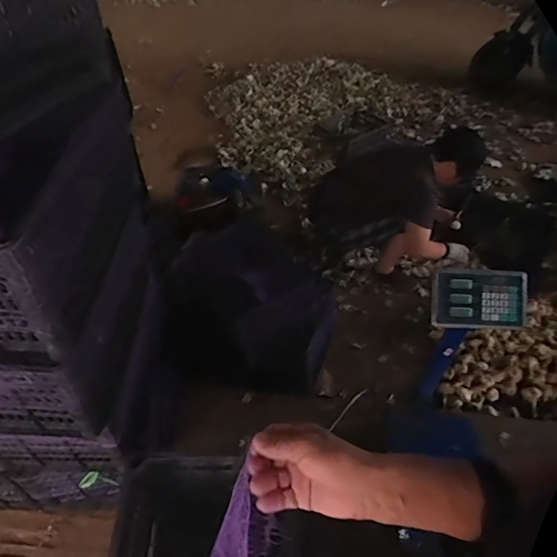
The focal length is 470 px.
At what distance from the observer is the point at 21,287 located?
0.565 m

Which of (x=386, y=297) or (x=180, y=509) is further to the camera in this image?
(x=386, y=297)

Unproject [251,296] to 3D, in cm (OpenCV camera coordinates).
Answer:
(-9.5, 6.1, 163.8)

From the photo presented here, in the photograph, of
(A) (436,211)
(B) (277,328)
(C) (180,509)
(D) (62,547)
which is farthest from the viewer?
(A) (436,211)

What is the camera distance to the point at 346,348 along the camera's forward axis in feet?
6.548

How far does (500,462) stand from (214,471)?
112.6cm

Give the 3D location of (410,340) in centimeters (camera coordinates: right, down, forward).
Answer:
(56.5, 26.7, 201.2)

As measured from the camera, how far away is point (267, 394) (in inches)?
66.15

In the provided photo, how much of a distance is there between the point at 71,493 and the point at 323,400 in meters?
0.907

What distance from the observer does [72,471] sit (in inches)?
40.69

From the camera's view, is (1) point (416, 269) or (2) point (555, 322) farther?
(1) point (416, 269)

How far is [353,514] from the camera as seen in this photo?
44.8 centimetres

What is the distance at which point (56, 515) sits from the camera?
4.511 feet

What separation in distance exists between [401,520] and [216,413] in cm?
122.6

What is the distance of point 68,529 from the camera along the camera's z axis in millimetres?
1360

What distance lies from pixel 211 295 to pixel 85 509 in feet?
2.413

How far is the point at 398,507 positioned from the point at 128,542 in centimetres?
55.3

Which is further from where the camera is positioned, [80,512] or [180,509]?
[80,512]

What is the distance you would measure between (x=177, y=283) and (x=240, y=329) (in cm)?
28.9

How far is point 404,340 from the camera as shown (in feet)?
6.607

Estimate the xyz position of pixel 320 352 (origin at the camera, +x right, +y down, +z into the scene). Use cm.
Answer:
(16.9, 29.6, 187.7)

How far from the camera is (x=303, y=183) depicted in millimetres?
2803

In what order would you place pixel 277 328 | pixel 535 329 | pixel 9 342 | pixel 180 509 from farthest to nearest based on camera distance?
pixel 535 329 → pixel 277 328 → pixel 180 509 → pixel 9 342
